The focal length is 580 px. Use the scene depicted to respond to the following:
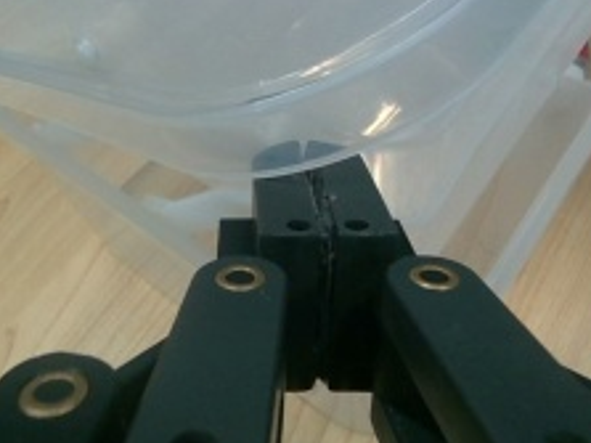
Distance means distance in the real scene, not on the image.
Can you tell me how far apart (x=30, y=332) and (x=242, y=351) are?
21.8 cm

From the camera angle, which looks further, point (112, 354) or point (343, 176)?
point (112, 354)

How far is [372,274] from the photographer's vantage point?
89mm

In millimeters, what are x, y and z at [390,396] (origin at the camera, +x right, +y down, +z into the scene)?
(14, 25, 85)

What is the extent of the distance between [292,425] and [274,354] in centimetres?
16.0

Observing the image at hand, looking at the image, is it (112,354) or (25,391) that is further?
(112,354)

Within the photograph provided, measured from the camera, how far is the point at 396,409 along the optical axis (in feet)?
0.28

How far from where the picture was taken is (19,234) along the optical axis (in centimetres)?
28.0

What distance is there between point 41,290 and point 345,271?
214 mm

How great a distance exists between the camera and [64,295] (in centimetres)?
25.7

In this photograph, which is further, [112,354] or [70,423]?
[112,354]

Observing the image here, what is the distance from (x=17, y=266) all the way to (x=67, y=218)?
3.3 centimetres

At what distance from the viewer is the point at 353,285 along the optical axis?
0.09 m

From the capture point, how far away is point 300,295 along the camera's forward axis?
0.09m

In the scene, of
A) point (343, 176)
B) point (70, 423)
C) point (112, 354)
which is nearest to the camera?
point (70, 423)

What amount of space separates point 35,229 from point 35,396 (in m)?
0.24

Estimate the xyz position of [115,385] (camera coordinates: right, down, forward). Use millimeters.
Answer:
(-19, 18, 61)

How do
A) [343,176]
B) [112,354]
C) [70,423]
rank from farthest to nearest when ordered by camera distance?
1. [112,354]
2. [343,176]
3. [70,423]

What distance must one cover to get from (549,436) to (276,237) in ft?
0.15

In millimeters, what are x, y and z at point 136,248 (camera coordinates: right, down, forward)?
(-71, 12, 254)

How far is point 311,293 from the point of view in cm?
8.9

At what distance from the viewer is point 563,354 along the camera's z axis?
0.713ft

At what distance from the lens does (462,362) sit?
0.208ft
